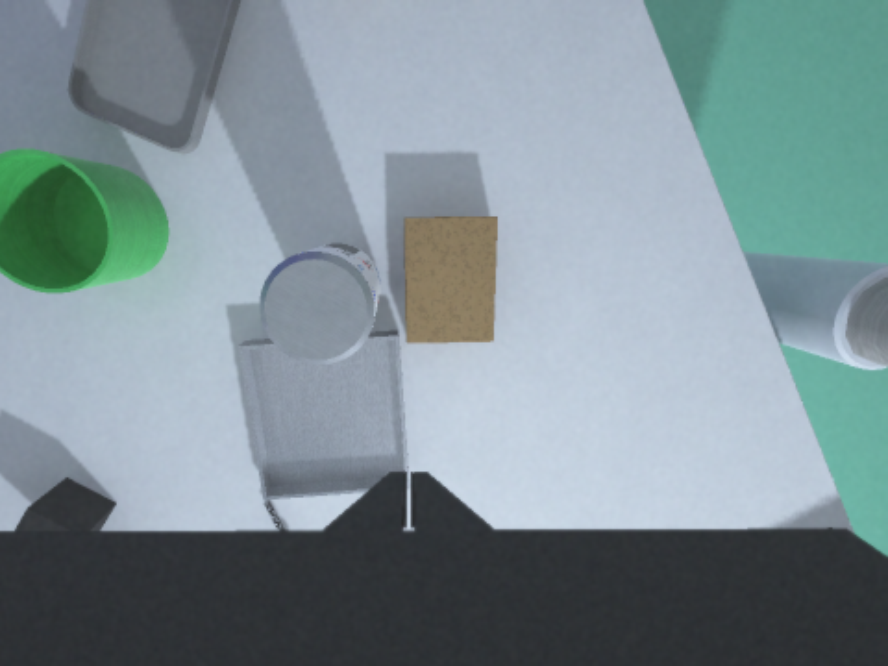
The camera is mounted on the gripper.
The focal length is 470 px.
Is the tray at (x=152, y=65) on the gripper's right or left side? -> left
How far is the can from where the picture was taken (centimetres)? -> roughly 27 cm
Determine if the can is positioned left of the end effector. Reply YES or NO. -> YES
